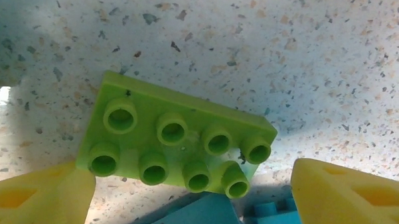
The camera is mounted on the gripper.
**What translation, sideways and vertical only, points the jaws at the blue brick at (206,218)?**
Jog 6 millimeters to the right and 18 millimeters down.

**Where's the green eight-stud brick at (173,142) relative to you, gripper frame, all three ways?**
Looks like 6 millimeters to the left, 16 millimeters up and 3 millimeters back.

